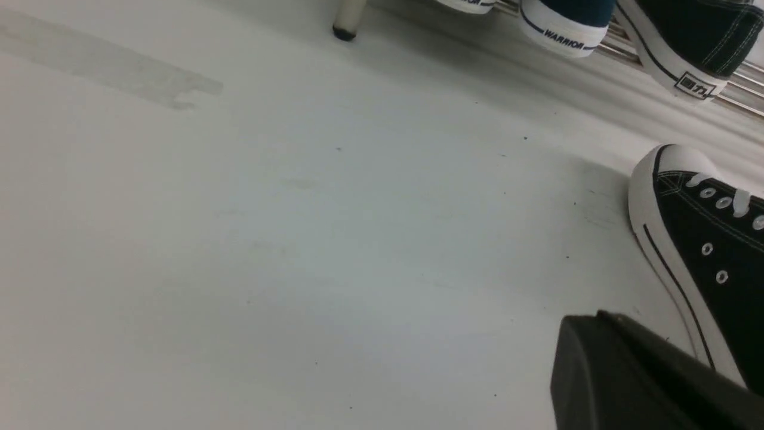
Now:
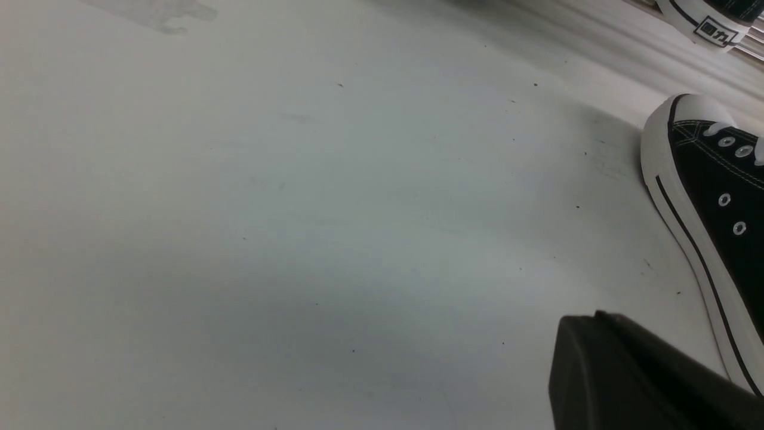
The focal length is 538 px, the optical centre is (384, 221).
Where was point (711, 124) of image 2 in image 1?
[693, 175]
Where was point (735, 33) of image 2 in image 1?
[713, 87]
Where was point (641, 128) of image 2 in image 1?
[629, 176]
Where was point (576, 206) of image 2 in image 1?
[566, 258]
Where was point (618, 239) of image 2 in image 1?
[607, 289]
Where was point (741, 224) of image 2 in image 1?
[723, 273]
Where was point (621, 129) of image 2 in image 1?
[609, 178]
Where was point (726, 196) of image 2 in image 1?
[708, 245]
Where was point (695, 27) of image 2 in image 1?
[675, 82]
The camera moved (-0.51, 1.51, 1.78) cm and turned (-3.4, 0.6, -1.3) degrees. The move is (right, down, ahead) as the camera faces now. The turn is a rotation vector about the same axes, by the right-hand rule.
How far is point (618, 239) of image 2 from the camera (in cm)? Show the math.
Same point in image 1: (607, 289)
Lens distortion: small
With the camera's turn undone = (607, 289) rotated by (3.4, -0.6, 1.3) degrees = (598, 261)
Parallax in y = 261 - 239 = 22 px
Pixels from centre = 261 - 221 = 40 px
Depth = (focal length * move down - pixels from centre * move ahead) / parallax = (538 * 1.51 - 40 * 1.78) / 22 = (812.38 - 71.2) / 22 = 741.18 / 22 = 33.7 cm
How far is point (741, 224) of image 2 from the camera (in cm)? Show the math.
Same point in image 1: (723, 273)
Lens distortion: small
With the camera's turn undone = (723, 273) rotated by (3.4, -0.6, 1.3) degrees = (713, 248)
Parallax in x = 713 - 741 = -28 px
Pixels from centre = 713 - 384 = 329 px
Depth = (focal length * move right - pixels from centre * move ahead) / parallax = (538 * (-0.51) - 329 * 1.78) / (-28) = (-274.38 - 585.62) / (-28) = -860 / (-28) = 30.7 cm
